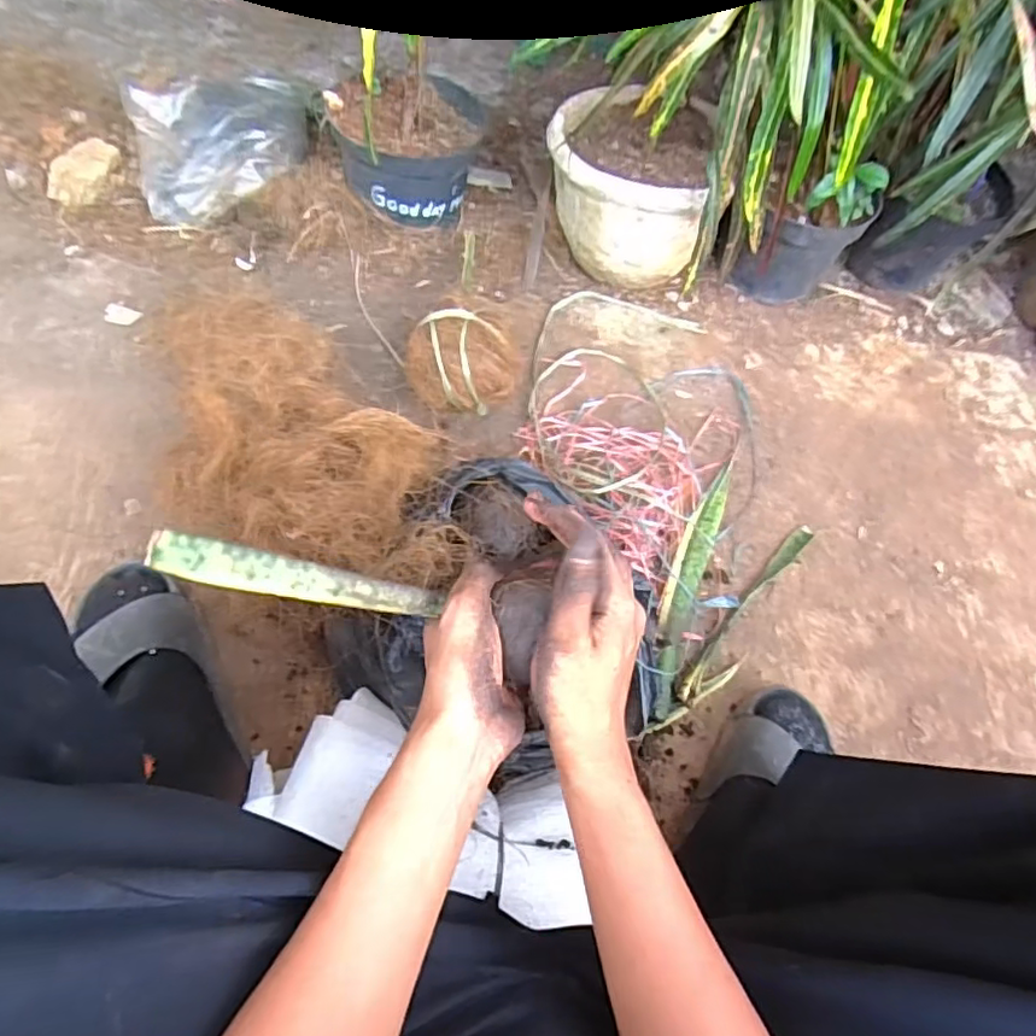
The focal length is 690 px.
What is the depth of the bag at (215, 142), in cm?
85.0
